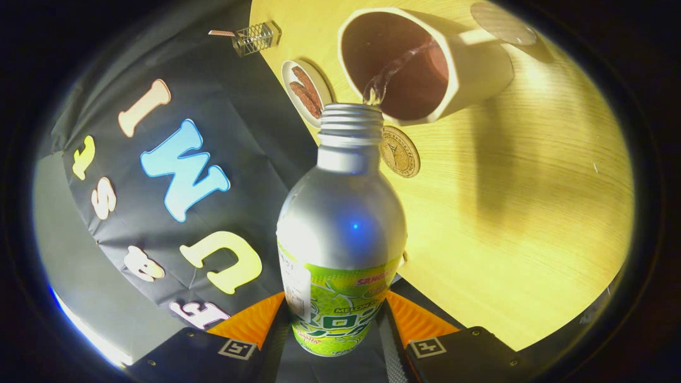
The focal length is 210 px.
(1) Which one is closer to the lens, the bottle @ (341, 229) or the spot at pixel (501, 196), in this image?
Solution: bottle @ (341, 229)
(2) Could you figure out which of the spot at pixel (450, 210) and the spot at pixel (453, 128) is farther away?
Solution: spot at pixel (450, 210)
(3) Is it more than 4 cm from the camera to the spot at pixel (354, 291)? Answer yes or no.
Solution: yes
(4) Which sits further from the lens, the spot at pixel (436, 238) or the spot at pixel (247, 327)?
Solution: spot at pixel (436, 238)
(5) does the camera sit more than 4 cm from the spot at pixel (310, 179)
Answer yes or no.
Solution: yes
